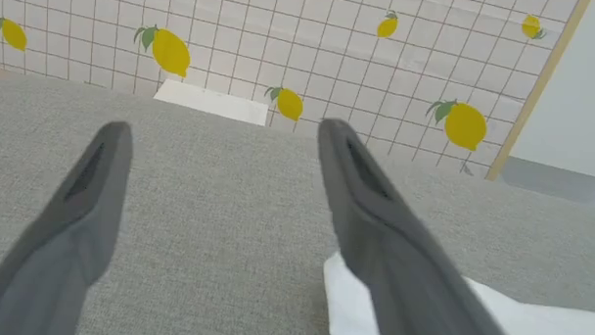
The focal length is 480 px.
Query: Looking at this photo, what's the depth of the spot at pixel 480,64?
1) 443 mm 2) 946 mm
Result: 2
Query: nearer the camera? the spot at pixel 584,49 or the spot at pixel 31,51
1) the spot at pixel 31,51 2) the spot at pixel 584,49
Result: 1
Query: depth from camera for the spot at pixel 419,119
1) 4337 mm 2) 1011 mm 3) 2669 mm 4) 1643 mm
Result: 2
